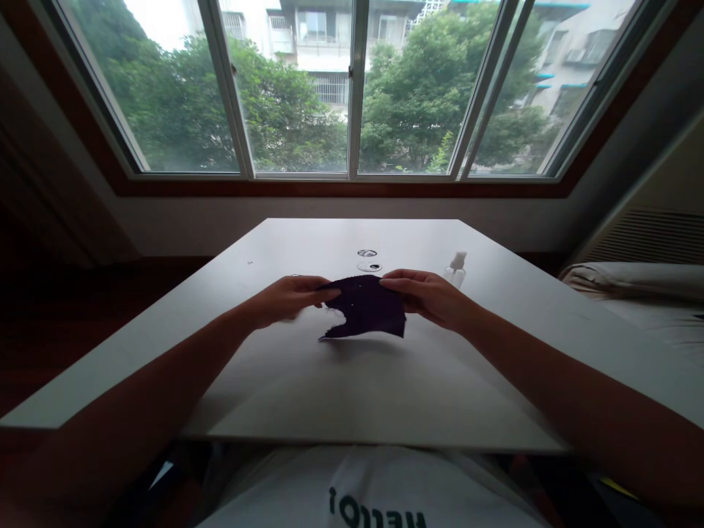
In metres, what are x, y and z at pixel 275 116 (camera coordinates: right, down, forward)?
(-1.989, -5.094, 5.816)

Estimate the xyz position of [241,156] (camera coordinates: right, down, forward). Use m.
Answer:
(-0.701, -0.898, 1.401)

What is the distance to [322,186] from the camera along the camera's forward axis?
1.81 metres

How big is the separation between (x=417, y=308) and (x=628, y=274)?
1.64 metres

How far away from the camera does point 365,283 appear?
0.32 m

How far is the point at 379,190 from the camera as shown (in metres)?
1.88

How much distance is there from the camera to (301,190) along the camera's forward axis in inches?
73.07

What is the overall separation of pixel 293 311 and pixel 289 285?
46 millimetres

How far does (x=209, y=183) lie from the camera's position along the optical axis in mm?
1653

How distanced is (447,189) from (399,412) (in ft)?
6.52

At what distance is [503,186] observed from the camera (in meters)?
1.73

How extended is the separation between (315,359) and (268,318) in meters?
0.12

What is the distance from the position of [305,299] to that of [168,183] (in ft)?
6.63

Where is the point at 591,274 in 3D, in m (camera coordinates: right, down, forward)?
(1.244, 0.076, 1.259)

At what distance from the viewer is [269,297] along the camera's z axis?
0.965 feet

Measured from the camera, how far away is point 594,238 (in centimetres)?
185.6

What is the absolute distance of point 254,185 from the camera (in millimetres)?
1680
